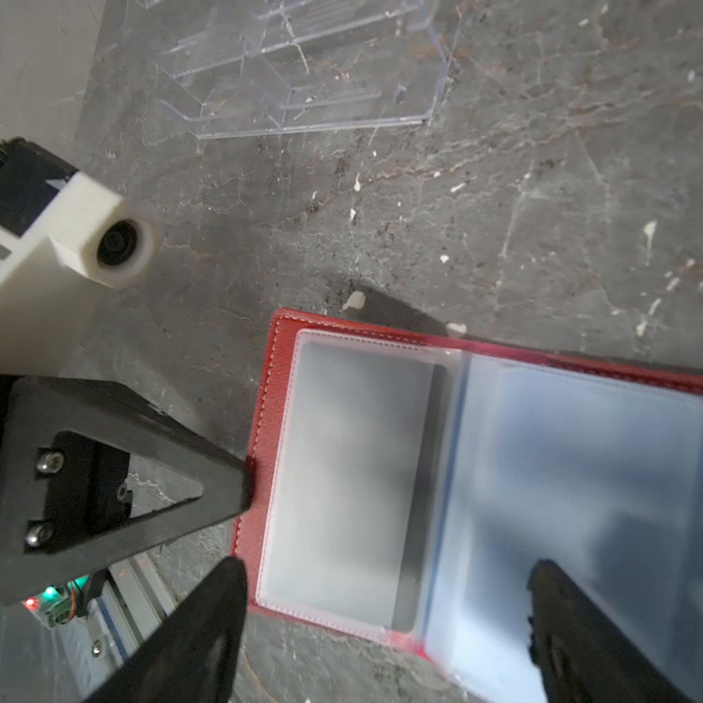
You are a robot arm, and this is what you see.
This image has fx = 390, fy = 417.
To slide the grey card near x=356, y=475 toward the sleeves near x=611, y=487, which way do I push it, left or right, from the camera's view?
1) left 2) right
2) right
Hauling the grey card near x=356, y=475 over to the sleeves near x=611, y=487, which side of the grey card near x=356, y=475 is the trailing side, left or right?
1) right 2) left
2) left
